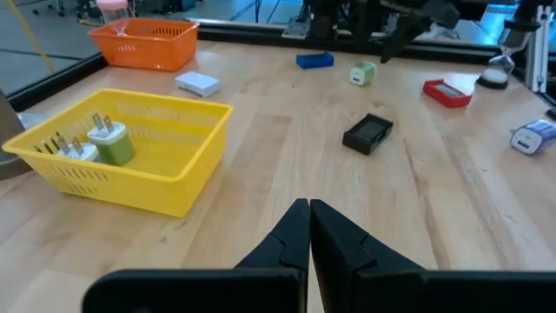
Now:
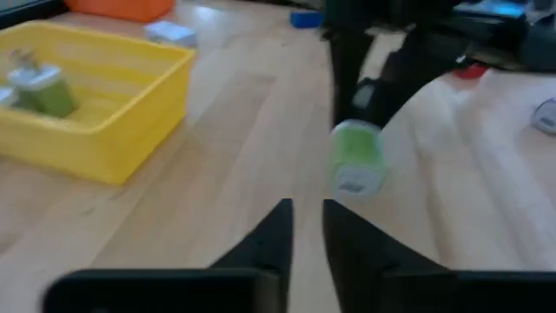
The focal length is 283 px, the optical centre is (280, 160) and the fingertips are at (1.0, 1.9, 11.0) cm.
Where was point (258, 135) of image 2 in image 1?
[283, 171]
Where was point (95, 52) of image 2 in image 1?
[151, 110]
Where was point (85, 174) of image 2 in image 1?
[154, 210]
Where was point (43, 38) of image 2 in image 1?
[110, 101]
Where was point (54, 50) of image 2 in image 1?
[118, 110]
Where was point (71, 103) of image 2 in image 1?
[131, 152]
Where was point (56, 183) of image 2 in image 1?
[132, 218]
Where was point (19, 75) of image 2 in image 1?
[96, 132]
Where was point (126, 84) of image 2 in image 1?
[174, 133]
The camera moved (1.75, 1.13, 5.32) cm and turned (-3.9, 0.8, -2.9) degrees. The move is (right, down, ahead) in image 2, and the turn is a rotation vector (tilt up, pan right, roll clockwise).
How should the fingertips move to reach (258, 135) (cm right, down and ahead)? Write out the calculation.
Match in image 1: (283, 171)
Lens distortion: small
With the camera's turn undone = (283, 171) rotated by (3.9, -0.8, 2.9) degrees = (279, 152)
Shift in x = 279 - 258 = 21 px
Pixels from centre = 279 - 280 = -1 px
Depth = (focal length * move right - pixels from centre * move ahead) / shift = (283 * 1.75 - (-1) * 5.32) / 21 = (495.25 - (-5.32)) / 21 = 500.57 / 21 = 23.8 cm
Right of the camera = (x - centre x) * depth / focal length = (258 - 280) * 23.8 / 283 = -1.9 cm
Down from the camera = (y - centre y) * depth / focal length = (135 - 160) * 23.8 / 283 = -2.1 cm
Offset = (right, down, depth) - fingertips = (-1.9, -2.1, 23.8) - (1.0, 1.9, 11.0) = (-2.9, -4.0, 12.8) cm
If I closed now, would that point be between the fingertips? no
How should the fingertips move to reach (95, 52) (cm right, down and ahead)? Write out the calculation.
Match in image 1: (151, 110)
Lens distortion: small
With the camera's turn undone = (151, 110) rotated by (3.9, -0.8, 2.9) degrees = (147, 83)
Shift in x = 147 - 95 = 52 px
Pixels from centre = 147 - 280 = -133 px
Depth = (focal length * move right - pixels from centre * move ahead) / shift = (283 * 1.75 - (-133) * 5.32) / 52 = (495.25 - (-707.56)) / 52 = 1202.81 / 52 = 23.1 cm
Right of the camera: about -15.3 cm
Down from the camera: about -8.9 cm
Offset = (right, down, depth) - fingertips = (-15.3, -8.9, 23.1) - (1.0, 1.9, 11.0) = (-16.3, -10.8, 12.1) cm
If I closed now, would that point be between the fingertips? no
